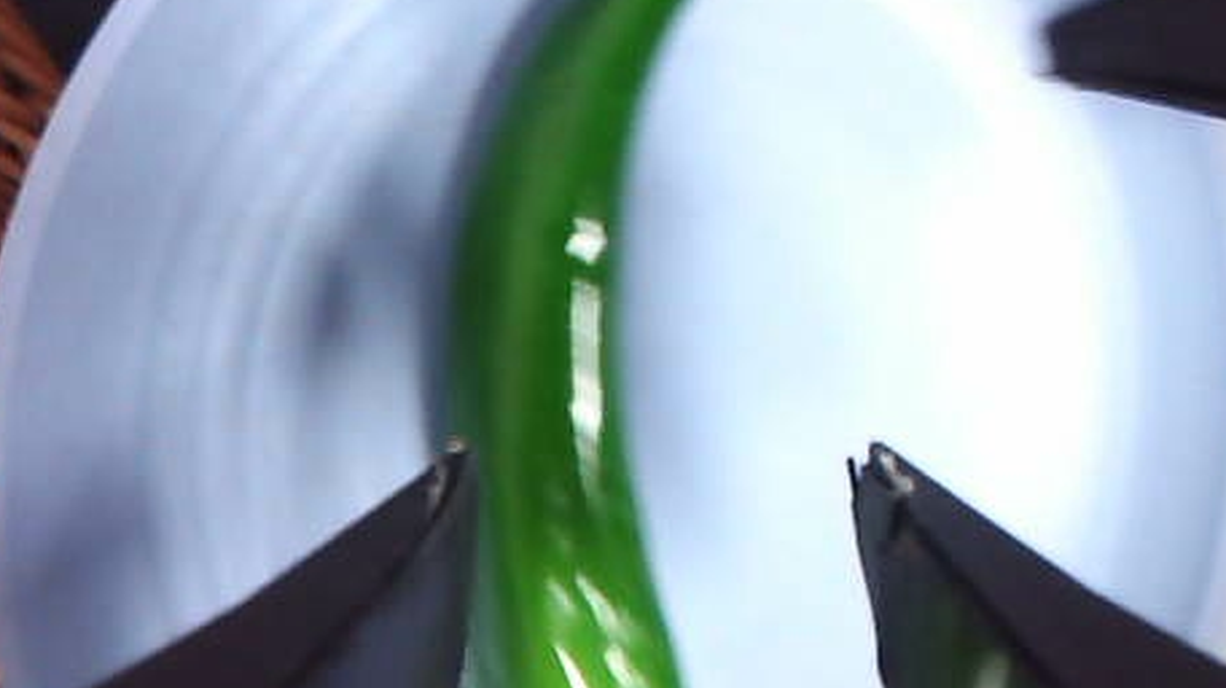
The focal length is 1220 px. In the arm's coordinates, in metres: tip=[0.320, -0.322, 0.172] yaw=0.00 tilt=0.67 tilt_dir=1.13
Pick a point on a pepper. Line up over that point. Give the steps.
Pepper: pixel (571, 482)
Spot straight below the gripper: (553, 503)
Gap right in the image ≈ 0.003 m
Gap up in the image ≈ 0.003 m
Image right, in the arm's axes = (cos(yaw), sin(yaw)) = (cos(0.00), sin(0.00)) = (1.000, 0.000)
Image up, in the arm's axes = (-sin(yaw), cos(yaw)) = (0.000, 1.000)
Move = gap right * image right + gap up * image up = 0.003 * (1.000, 0.000) + 0.003 * (0.000, 1.000) = (0.003, 0.003) m
New position = tip + move = (0.320, -0.322) + (0.003, 0.003) = (0.323, -0.319) m
Distance to move = sqrt(0.003^2 + 0.003^2) = 0.004 m
Lined up before moving (within 0.02 m)? 0.004 < 0.02, so yes
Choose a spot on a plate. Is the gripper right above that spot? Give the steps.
Plate: pixel (192, 264)
Spot straight below the gripper: (553, 503)
Gap right in the image ≈ -0.054 m
Gap up in the image ≈ 0.035 m
Image right, in the arm's axes = (cos(yaw), sin(yaw)) = (cos(0.00), sin(0.00)) = (1.000, 0.000)
Image up, in the arm's axes = (-sin(yaw), cos(yaw)) = (0.000, 1.000)
Move = gap right * image right + gap up * image up = -0.054 * (1.000, 0.000) + 0.035 * (0.000, 1.000) = (-0.054, 0.035) m
New position = tip + move = (0.320, -0.322) + (-0.054, 0.035) = (0.266, -0.287) m
Distance to move = sqrt((-0.054)^2 + 0.035^2) = 0.064 m
Lined up (within 0.02 m)? 0.064 >= 0.02, so no
